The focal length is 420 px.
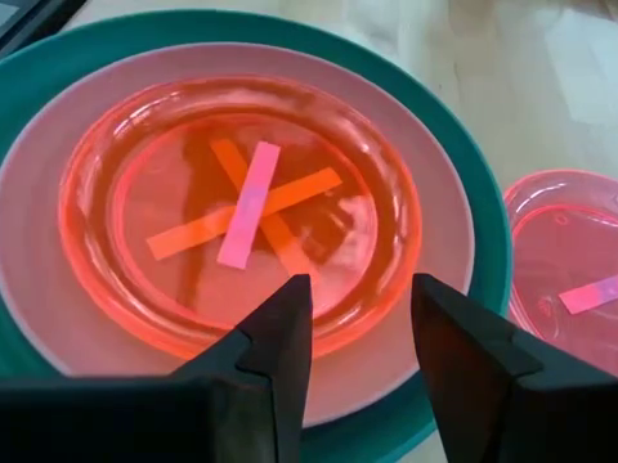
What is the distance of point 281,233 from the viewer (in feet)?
0.65

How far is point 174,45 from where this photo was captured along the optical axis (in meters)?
0.22

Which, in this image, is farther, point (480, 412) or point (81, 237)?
point (81, 237)

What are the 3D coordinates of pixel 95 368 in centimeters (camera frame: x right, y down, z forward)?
(-6.8, 4.4, 13.5)

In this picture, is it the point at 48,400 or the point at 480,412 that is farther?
the point at 480,412

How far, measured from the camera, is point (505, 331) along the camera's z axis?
7.3 cm

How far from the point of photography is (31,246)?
0.15m

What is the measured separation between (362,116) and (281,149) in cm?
4.5

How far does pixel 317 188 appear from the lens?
0.21m

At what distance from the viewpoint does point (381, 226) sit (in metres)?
0.20

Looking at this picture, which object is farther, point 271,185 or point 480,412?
point 271,185

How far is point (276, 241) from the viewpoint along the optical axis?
0.639 feet

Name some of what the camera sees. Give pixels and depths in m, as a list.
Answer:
- pale pink plate (424, 167): 0.198 m

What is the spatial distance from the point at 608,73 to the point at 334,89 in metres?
0.31

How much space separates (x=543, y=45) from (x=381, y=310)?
0.35 meters

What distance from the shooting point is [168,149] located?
0.662 feet

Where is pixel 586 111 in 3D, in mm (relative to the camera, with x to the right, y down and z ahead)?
(225, -97, 330)

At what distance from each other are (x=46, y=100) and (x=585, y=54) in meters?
0.44
